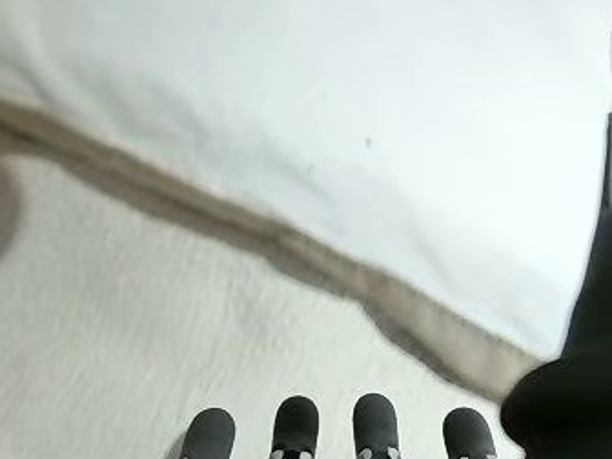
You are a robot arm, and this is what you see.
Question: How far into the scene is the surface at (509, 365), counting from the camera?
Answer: 33.8 cm

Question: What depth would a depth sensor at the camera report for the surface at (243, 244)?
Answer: 36.3 cm

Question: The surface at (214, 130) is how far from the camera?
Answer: 34.5 cm

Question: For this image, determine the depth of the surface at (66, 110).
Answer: 36.3 cm

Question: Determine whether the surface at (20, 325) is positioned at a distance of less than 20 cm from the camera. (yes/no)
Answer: No

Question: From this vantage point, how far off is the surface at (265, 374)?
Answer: 32.7 cm

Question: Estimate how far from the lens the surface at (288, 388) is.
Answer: 32.3 cm

